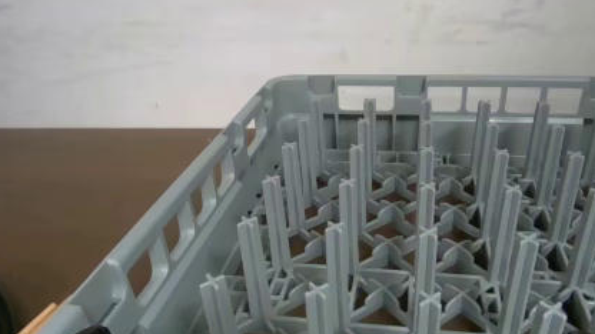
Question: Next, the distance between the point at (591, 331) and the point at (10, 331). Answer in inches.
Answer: about 15.2 inches

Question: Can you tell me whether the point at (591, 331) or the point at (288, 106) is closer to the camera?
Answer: the point at (591, 331)

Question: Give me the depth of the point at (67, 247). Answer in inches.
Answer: about 17.2 inches

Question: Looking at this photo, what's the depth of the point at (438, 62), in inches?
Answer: about 22.7 inches

